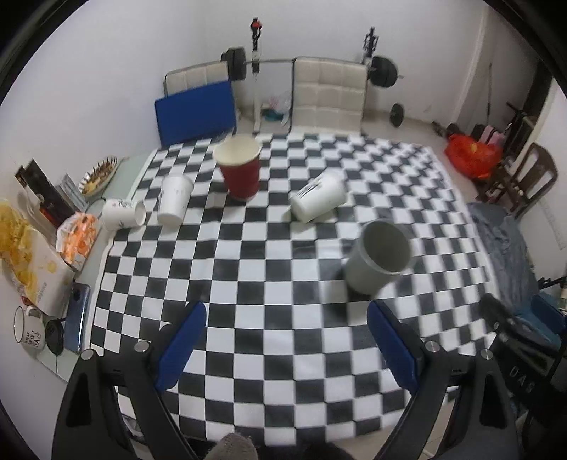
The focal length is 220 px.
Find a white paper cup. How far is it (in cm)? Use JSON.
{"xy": [323, 194], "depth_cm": 36.1}
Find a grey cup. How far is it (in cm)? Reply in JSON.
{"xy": [381, 253], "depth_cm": 30.9}
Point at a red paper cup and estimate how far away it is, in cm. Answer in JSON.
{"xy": [237, 155], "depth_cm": 34.4}
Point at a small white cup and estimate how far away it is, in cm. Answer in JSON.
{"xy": [119, 213], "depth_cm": 34.8}
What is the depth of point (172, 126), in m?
0.96
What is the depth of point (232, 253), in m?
0.36
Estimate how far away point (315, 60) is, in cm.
79.7
